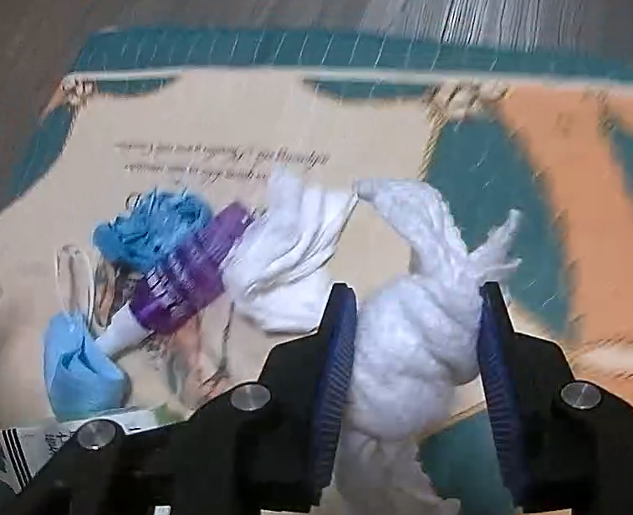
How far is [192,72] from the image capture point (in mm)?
366

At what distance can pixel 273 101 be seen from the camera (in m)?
0.336

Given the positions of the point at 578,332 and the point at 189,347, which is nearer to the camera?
the point at 578,332

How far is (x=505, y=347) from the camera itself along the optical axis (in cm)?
9.5

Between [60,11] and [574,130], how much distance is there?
105.0cm

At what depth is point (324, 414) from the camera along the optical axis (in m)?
0.086

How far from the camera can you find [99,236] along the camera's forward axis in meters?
0.299

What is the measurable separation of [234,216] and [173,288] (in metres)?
0.053

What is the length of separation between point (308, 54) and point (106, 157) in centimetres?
17.2

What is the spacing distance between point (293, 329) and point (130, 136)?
203mm

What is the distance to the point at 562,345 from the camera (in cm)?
23.4

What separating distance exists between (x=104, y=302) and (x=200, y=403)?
99mm

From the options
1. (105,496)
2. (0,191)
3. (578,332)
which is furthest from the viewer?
(0,191)

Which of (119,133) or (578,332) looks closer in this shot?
(578,332)

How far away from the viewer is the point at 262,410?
3.22 inches

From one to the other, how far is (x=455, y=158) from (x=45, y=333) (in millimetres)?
301

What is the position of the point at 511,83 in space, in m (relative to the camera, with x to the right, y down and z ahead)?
(0.119, -0.107, 0.288)

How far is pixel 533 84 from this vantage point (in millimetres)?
282

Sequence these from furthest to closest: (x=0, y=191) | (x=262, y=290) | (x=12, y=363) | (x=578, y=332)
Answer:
(x=0, y=191) → (x=12, y=363) → (x=262, y=290) → (x=578, y=332)

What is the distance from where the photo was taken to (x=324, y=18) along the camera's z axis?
67.0 centimetres

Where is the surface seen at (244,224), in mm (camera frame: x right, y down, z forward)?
(-39, -18, 279)

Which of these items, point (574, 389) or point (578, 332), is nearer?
point (574, 389)

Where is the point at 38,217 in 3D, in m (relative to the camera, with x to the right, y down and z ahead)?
(-0.224, -0.023, 0.367)
